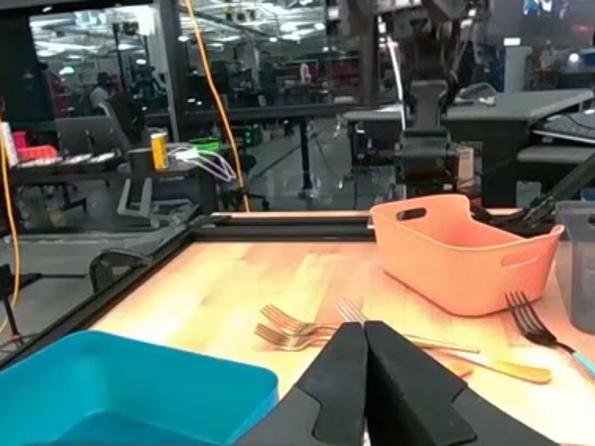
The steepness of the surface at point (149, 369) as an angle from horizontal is 88°.
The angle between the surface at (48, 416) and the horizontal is 84°.
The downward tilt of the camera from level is 14°.
